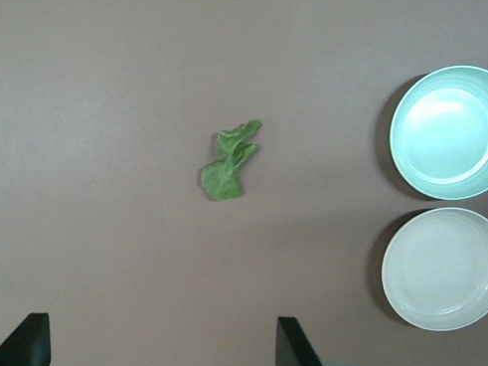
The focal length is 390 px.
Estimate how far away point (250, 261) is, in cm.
61.7
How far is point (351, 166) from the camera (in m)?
0.599
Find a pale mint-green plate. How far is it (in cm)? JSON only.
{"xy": [448, 131], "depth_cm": 58.4}
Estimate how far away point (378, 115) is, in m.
0.590
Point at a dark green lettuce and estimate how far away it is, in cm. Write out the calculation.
Pixel: (229, 159)
Edges: (216, 199), (242, 124)
Apparent size = √((242 − 216)² + (199 − 124)²) = 79 px
Real size ≈ 12.1 cm
Depth = focal length × real size ÷ apparent size = 390 × 12.1 ÷ 79 = 59.7 cm
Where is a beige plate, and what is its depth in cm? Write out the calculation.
Pixel: (442, 268)
Edges: (441, 208), (441, 331)
Apparent size = 331 − 208 = 123 px
Real size ≈ 19.7 cm
Depth = focal length × real size ÷ apparent size = 390 × 19.7 ÷ 123 = 62.5 cm
